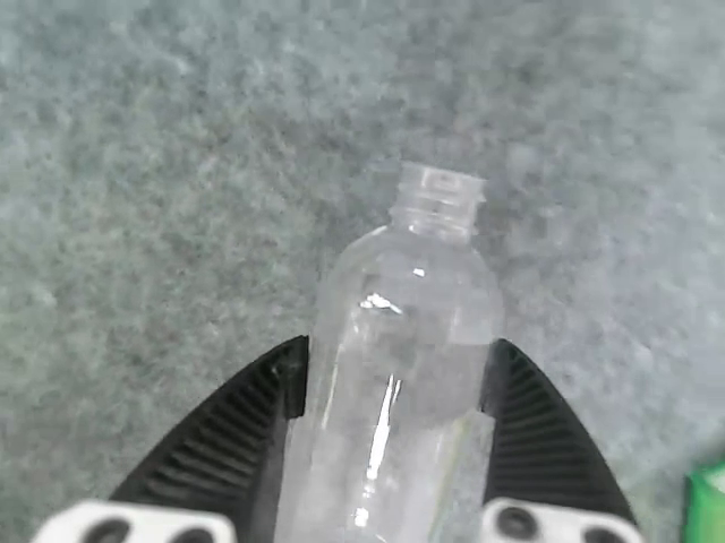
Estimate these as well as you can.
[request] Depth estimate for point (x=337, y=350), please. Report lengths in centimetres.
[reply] 13.8
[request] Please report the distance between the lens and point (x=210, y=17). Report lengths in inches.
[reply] 4.8
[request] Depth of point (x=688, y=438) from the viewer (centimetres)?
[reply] 19.1
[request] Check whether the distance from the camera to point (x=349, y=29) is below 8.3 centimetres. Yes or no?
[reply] No
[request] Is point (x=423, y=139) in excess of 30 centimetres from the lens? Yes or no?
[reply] No
